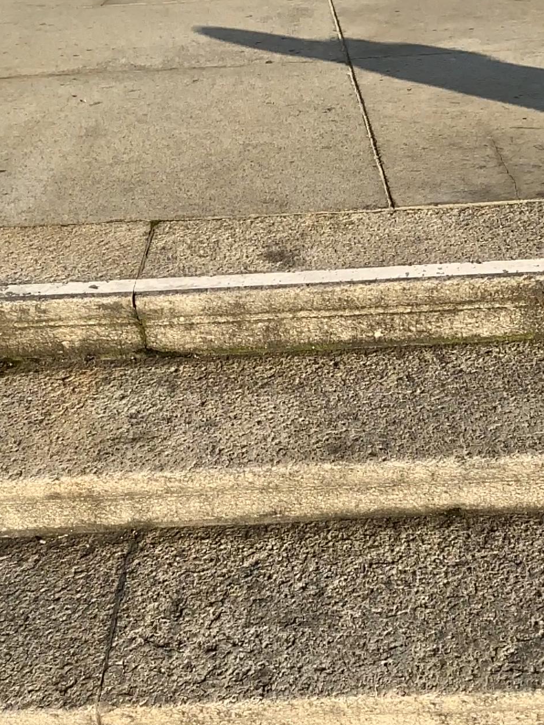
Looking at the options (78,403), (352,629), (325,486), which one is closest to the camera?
(352,629)

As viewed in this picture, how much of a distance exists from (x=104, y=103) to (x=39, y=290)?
1.33 meters

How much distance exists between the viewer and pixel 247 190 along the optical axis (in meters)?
2.00

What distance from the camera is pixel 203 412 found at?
1.49 metres

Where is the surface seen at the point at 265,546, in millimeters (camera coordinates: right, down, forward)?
(-11, 282, 1406)

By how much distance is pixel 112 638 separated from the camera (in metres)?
1.26

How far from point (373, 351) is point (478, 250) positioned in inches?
10.2

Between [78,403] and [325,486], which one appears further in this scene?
[78,403]

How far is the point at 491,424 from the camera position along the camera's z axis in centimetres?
141

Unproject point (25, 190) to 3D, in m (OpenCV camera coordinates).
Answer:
(-0.55, -0.38, 2.07)

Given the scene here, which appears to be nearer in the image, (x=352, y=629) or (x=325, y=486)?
(x=352, y=629)

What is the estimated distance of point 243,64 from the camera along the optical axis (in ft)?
10.1

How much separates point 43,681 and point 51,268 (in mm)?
748

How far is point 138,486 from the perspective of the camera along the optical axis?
1.39 meters

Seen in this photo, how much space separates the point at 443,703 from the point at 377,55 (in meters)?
2.41

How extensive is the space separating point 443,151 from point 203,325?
2.85 ft

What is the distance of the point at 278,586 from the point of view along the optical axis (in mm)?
1331

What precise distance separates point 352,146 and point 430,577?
1220 millimetres

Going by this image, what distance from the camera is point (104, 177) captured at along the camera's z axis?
6.97 feet

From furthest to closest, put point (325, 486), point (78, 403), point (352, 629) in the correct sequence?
1. point (78, 403)
2. point (325, 486)
3. point (352, 629)

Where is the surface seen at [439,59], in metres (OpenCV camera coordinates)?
(0.54, -0.97, 2.98)

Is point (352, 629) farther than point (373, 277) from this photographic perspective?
No

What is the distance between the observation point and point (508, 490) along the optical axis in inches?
53.8
